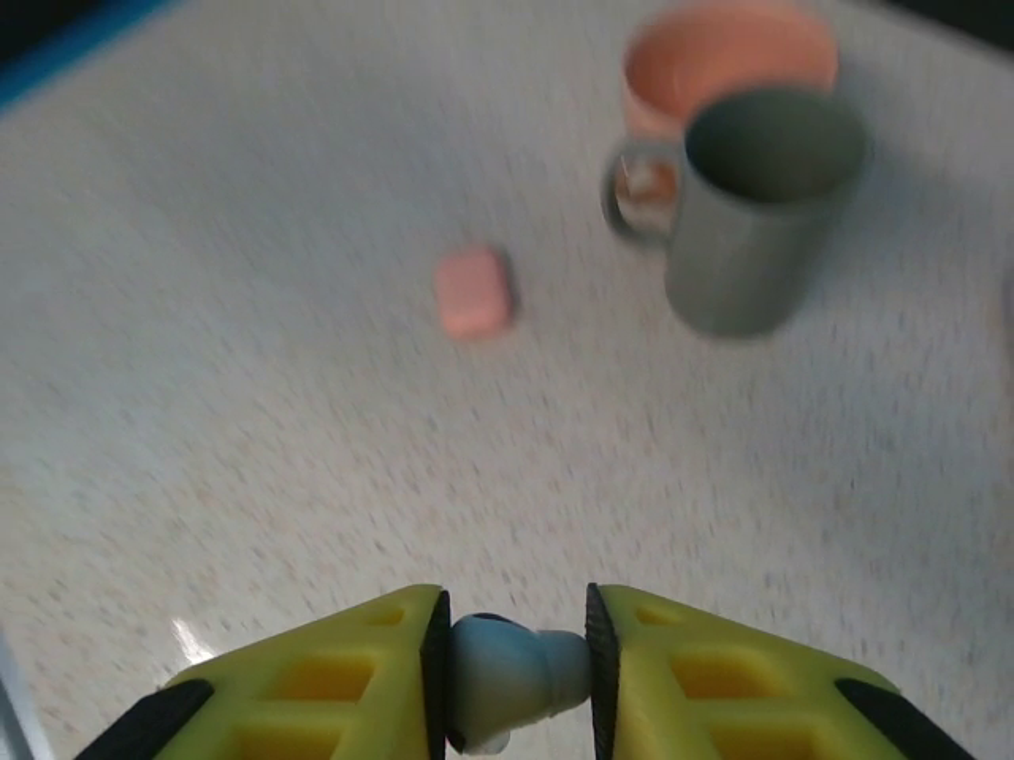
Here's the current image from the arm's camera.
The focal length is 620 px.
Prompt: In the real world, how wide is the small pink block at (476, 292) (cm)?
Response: The small pink block at (476, 292) is approximately 4.8 cm in width.

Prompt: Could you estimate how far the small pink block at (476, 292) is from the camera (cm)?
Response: The z-distance from the camera to the small pink block at (476, 292) is 37.1 cm.

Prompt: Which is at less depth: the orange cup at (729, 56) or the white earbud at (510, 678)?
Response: Between the white earbud at (510, 678) and the orange cup at (729, 56), the nearer to the camera turns out to be the white earbud.

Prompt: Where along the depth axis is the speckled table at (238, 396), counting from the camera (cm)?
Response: The camera depth at the speckled table at (238, 396) is 38.9 cm.

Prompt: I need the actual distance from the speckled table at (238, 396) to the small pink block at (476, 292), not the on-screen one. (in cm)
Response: In the real scene, the speckled table at (238, 396) and the small pink block at (476, 292) are separated by 16.4 cm, point to point.

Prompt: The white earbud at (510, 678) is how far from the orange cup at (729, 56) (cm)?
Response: The distance of the orange cup at (729, 56) from the white earbud at (510, 678) is about 40.8 cm.

